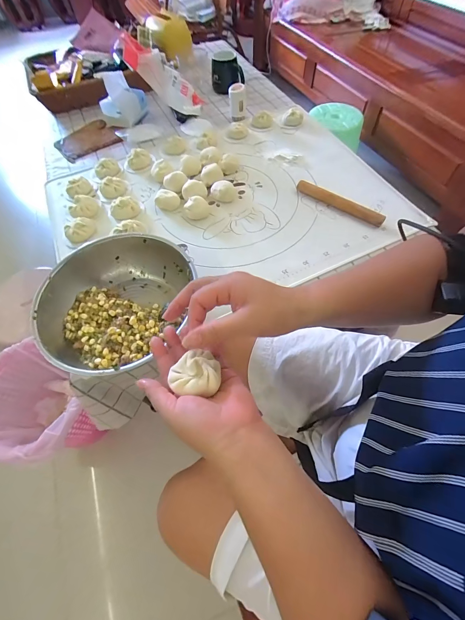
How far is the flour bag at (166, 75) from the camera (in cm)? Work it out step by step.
Endpoints: (122, 37), (199, 115)
Physical size: about 31.2 cm
Size in pixels = sqrt((199 - 122)^2 + (115 - 37)^2) = 110 px
Focal length: about 280 px
Depth = focal length * physical size / size in pixels = 280 * 31.2 / 110 = 79.4 cm
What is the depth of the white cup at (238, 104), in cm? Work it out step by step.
Endpoints: (237, 83), (237, 121)
Physical size: about 11.3 cm
Size in pixels = 121 - 83 = 38 px
Depth = focal length * physical size / size in pixels = 280 * 11.3 / 38 = 83.3 cm
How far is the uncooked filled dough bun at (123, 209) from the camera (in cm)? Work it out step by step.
Endpoints: (110, 209), (141, 209)
Physical size: about 7.4 cm
Size in pixels = 141 - 110 = 31 px
Depth = focal length * physical size / size in pixels = 280 * 7.4 / 31 = 66.8 cm
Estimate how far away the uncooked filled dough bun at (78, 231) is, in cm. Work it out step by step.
Endpoints: (64, 231), (96, 231)
Physical size: about 7.4 cm
Size in pixels = 96 - 64 = 32 px
Depth = focal length * physical size / size in pixels = 280 * 7.4 / 32 = 64.8 cm
